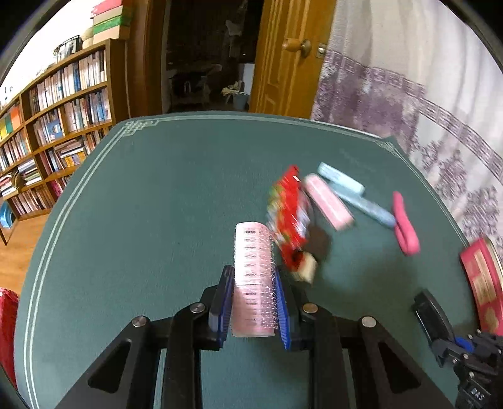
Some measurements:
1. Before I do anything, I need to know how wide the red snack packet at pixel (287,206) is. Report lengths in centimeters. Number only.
3.8
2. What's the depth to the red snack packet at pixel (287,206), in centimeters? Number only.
18.3
